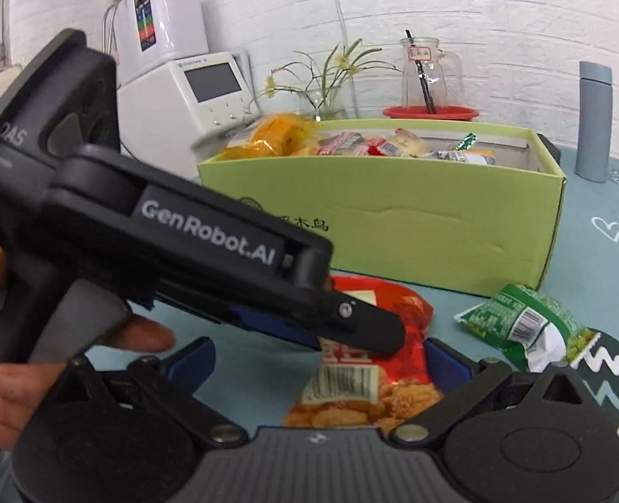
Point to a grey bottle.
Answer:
(594, 121)

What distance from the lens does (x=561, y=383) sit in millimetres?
63

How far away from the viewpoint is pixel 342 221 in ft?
0.669

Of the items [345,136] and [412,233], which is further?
[345,136]

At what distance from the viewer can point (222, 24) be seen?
2.397ft

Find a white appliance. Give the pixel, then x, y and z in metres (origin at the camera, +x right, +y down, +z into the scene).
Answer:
(208, 91), at (-0.253, -0.398, 0.690)

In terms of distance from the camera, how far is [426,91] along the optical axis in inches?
20.84

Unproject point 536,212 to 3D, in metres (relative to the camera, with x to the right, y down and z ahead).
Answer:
(0.119, -0.022, 0.135)

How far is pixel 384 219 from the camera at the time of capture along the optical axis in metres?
0.186

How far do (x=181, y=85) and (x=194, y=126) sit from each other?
4.28 inches

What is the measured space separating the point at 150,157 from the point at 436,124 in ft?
2.709

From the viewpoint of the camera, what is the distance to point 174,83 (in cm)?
62.9

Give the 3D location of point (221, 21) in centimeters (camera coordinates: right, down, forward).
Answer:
(-26.5, -67.7, 72.7)

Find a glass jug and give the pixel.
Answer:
(430,78)

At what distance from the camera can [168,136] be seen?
0.737 m

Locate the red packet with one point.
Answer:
(415,321)

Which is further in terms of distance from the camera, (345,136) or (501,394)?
(345,136)

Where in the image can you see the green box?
(395, 236)

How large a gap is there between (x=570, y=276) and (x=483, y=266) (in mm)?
115

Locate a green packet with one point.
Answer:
[523, 321]

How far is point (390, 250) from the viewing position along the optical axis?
0.639 ft

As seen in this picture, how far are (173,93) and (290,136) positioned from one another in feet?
1.753

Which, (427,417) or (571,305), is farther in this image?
(571,305)
